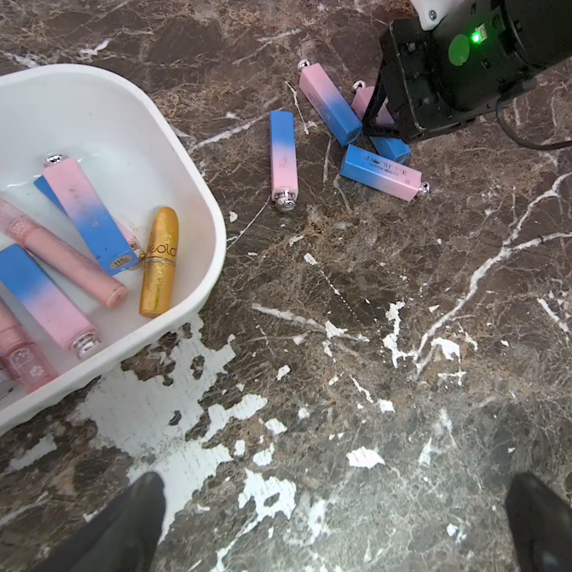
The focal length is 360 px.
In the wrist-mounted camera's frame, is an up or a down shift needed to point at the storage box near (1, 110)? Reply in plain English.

Needs to go up.

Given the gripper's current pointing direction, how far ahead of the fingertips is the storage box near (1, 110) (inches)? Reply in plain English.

The storage box near (1, 110): 6.7 inches.

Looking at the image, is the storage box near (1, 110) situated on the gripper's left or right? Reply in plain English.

Should be left.

